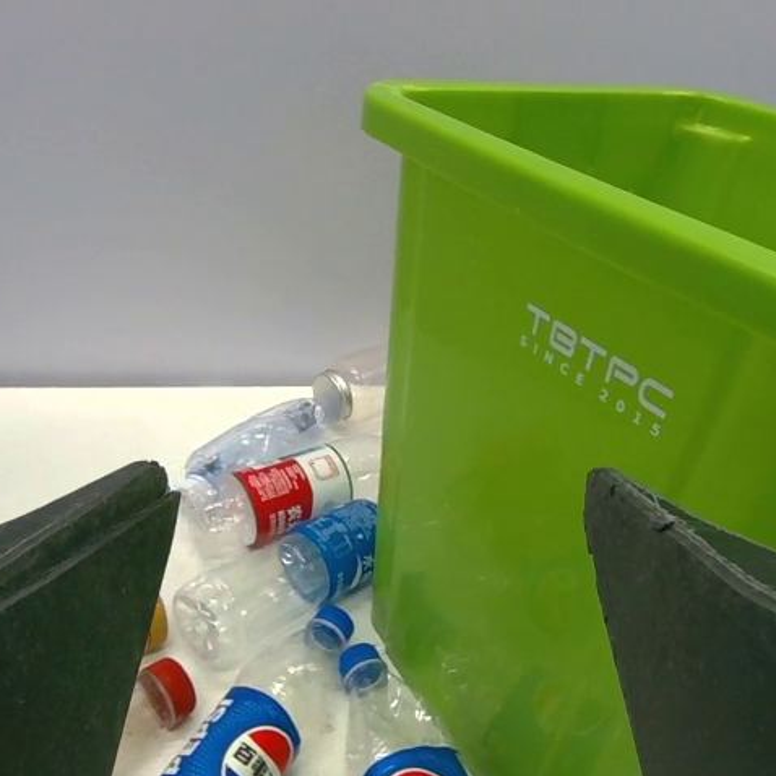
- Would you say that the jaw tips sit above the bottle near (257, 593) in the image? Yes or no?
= yes
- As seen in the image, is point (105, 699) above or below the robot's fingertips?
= below
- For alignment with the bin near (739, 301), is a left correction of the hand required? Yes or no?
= no
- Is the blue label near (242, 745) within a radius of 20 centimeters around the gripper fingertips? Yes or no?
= no
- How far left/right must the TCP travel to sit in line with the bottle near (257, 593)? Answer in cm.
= left 10.5
